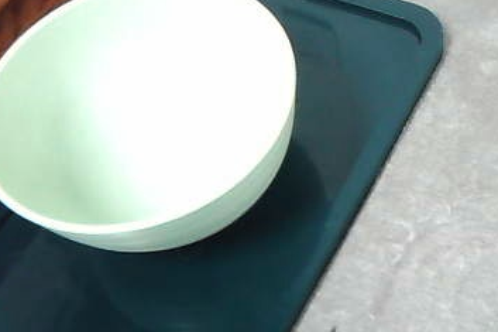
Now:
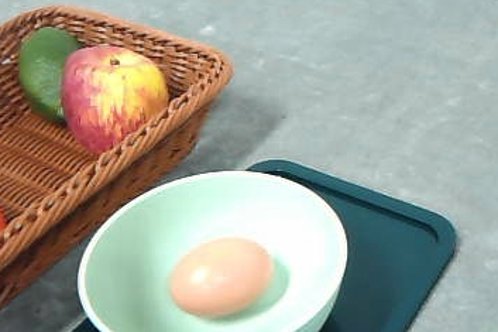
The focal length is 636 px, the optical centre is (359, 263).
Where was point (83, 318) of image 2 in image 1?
hidden
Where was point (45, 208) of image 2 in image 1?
out of view
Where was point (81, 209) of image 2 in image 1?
out of view
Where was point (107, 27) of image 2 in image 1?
out of view
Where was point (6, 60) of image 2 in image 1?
out of view
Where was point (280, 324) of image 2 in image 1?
[234, 166]
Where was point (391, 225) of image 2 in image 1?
[364, 27]
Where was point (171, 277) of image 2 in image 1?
[96, 124]
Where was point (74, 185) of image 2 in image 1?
out of view
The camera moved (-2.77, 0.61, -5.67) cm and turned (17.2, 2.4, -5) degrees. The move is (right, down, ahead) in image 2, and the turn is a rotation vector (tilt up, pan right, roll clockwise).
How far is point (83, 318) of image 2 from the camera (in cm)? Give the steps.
In image 1: hidden, so can't triangulate
Estimated depth ≈ 37.8 cm
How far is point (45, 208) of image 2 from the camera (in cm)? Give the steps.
In image 1: out of view, so can't triangulate
Estimated depth ≈ 34.6 cm
